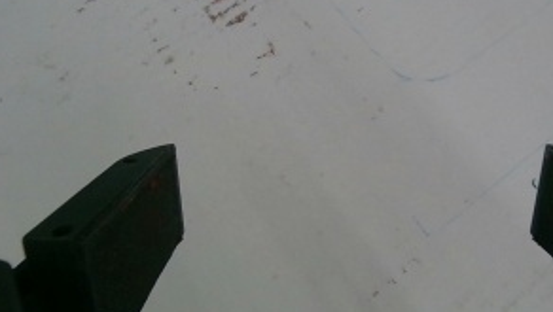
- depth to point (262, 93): 27.0 centimeters
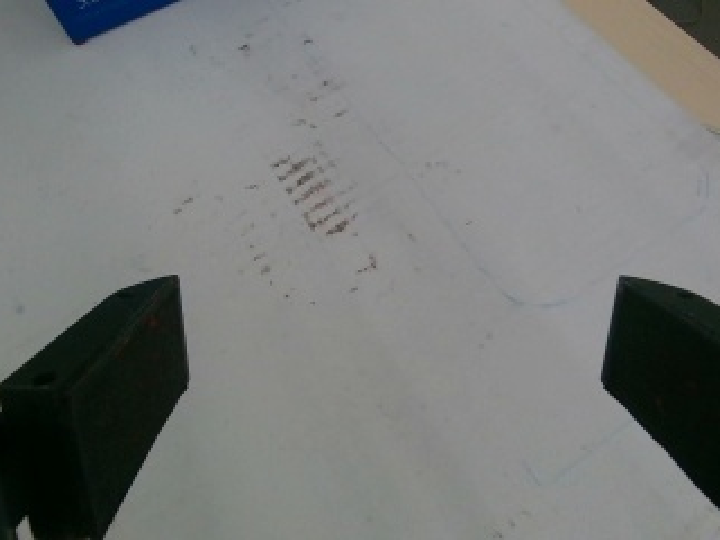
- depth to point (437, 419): 27.6 centimeters
